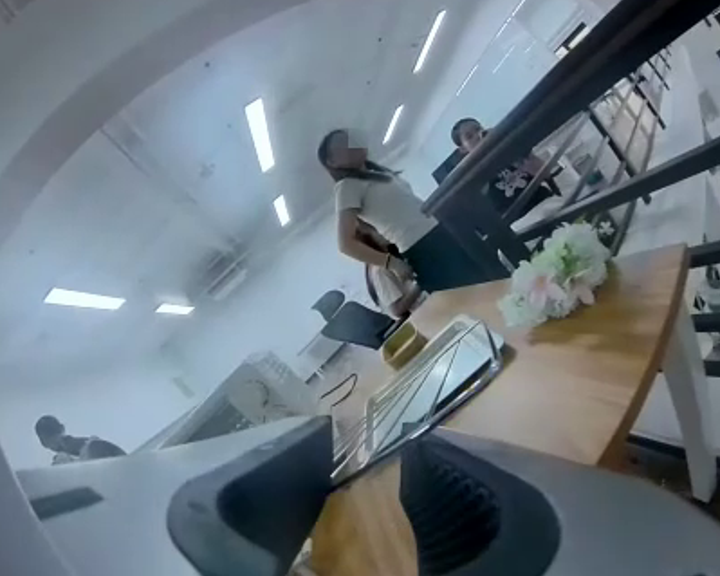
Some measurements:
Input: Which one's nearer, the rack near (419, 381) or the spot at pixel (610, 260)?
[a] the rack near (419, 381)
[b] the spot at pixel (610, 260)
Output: b
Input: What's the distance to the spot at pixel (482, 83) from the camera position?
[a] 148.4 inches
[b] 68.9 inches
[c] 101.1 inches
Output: a
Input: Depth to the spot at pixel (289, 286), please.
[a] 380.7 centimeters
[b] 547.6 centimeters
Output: b
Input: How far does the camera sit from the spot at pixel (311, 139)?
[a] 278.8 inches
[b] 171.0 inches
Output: b
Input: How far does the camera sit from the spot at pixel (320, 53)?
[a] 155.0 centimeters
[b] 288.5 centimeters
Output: b
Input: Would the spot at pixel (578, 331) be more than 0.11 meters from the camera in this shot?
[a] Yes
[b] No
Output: a
